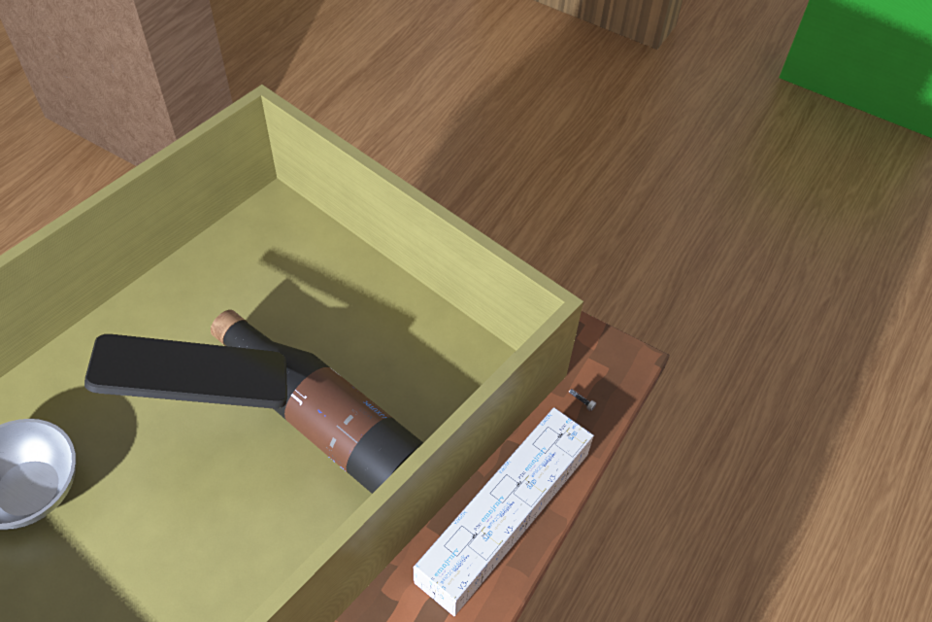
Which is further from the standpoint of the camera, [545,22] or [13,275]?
[545,22]

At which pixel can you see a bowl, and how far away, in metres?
(33, 470), 0.792 metres

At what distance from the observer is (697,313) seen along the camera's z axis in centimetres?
197.7

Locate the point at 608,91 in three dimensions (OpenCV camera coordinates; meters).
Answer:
(0.368, -0.566, 2.380)

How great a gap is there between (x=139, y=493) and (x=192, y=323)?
178 millimetres

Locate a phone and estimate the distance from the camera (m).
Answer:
(186,371), 0.741 m

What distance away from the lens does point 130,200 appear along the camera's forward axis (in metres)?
0.85

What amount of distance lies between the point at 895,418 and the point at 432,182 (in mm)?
1124

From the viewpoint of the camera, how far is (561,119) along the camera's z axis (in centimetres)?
231.5

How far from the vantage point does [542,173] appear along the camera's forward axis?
2204 millimetres

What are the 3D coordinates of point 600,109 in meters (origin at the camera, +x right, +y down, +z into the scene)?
(0.342, -0.512, 2.341)

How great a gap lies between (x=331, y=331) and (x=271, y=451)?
0.14 metres

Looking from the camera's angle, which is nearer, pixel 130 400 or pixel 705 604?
pixel 130 400

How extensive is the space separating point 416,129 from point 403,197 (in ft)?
4.83

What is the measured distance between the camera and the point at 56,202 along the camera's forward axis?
210.2cm

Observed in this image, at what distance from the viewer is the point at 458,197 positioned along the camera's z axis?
2150 millimetres

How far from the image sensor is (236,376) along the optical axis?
0.75m

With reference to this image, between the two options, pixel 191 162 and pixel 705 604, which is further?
pixel 705 604

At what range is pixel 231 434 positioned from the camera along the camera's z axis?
82.3 cm
